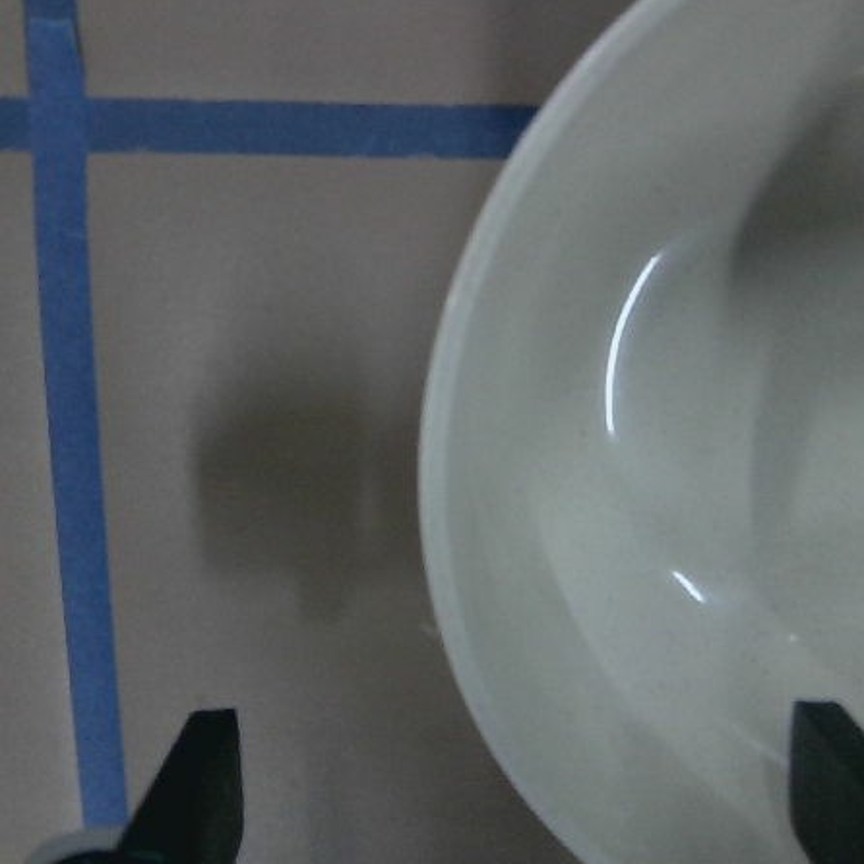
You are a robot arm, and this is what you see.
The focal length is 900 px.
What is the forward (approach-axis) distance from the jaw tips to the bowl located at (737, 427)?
About 3.2 centimeters.
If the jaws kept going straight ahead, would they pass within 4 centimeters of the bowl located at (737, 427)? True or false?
false
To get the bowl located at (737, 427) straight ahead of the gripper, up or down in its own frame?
Up.
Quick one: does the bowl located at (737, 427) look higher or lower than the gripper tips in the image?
Higher.
